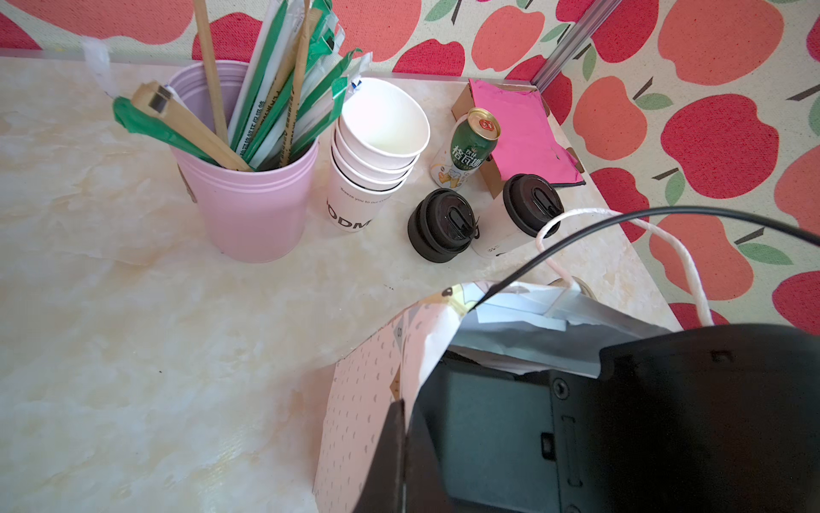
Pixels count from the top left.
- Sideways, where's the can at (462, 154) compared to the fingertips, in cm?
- Right by 9.1cm
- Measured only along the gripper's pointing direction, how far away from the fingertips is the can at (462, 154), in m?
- 0.366m
